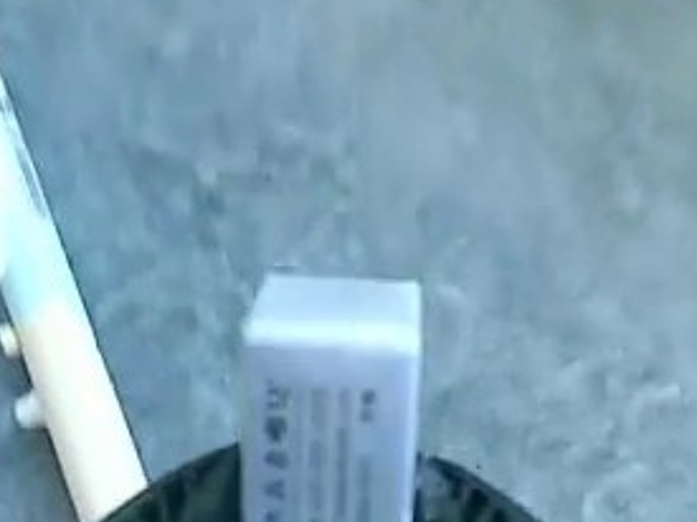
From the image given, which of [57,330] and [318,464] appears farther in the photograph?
[57,330]

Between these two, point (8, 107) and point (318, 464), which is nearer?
point (318, 464)

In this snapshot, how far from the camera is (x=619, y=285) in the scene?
0.213 meters

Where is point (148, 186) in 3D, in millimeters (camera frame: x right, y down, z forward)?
(-36, -14, 208)

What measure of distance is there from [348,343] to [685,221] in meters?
0.125

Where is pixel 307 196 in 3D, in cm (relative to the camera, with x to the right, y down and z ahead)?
(-0.7, -1.2, 21.2)

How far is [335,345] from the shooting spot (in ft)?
0.360

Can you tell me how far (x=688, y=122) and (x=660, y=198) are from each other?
0.61 inches

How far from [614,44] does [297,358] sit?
128 millimetres

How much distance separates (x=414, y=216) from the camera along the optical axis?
213 mm

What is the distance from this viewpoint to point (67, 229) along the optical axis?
20.6cm

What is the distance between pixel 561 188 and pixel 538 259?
0.014 meters

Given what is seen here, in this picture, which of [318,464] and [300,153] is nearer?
[318,464]

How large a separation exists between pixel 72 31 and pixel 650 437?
12.7 centimetres

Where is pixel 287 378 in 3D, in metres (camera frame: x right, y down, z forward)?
(-0.006, 0.011, 0.111)

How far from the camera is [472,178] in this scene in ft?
0.701

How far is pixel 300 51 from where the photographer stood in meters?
0.213

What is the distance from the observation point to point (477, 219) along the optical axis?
8.40 inches

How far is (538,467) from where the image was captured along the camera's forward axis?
0.203 m

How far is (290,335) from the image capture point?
11.0 centimetres

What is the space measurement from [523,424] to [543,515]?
1.6 centimetres
